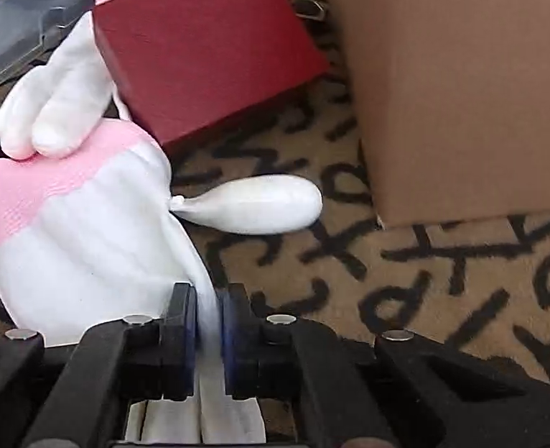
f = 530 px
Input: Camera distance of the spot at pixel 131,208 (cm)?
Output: 16.5 cm.
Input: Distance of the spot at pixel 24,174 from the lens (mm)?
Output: 192 mm.
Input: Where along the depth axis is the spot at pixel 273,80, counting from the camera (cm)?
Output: 21.7 cm.
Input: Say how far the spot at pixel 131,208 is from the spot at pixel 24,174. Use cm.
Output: 6.0 cm.
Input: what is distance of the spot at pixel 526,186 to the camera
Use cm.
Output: 18.4 cm.
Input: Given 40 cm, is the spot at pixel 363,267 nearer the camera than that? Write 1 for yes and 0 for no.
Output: 1
